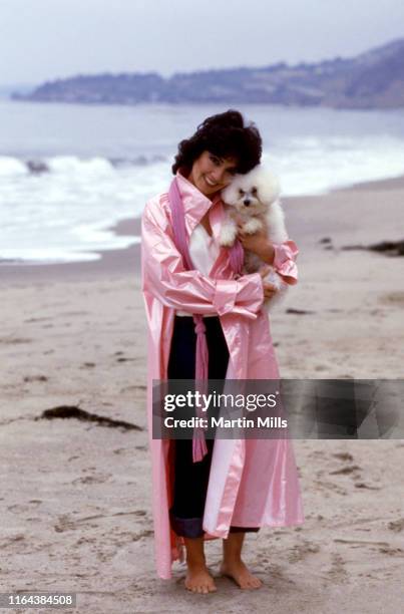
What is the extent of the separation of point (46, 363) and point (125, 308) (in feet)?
5.84

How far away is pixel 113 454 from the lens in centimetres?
496

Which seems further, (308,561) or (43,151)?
(43,151)

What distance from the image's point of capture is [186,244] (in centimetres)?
337

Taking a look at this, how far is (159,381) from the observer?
11.3 feet

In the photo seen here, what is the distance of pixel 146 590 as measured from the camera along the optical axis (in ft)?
11.7

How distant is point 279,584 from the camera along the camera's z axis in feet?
11.9

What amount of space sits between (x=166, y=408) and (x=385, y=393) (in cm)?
262

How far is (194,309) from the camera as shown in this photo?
3.31 metres

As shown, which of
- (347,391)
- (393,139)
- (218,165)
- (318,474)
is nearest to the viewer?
(218,165)

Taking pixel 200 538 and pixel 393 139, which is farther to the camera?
pixel 393 139

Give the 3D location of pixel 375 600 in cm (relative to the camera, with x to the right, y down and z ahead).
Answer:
(59, 99, 346)

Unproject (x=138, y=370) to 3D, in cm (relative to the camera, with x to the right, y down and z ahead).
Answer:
(-39, 40, 636)

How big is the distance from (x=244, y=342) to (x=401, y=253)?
764cm

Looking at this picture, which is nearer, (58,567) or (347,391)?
(58,567)

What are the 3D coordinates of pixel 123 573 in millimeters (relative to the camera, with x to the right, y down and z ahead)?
(-283, 963, 3705)

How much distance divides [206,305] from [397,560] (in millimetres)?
1283

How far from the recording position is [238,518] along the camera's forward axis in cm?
348

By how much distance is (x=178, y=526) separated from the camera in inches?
137

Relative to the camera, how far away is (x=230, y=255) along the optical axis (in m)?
3.43

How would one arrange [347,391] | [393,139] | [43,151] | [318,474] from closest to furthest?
[318,474] < [347,391] < [43,151] < [393,139]

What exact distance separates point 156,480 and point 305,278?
6170mm

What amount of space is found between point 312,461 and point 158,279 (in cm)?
197
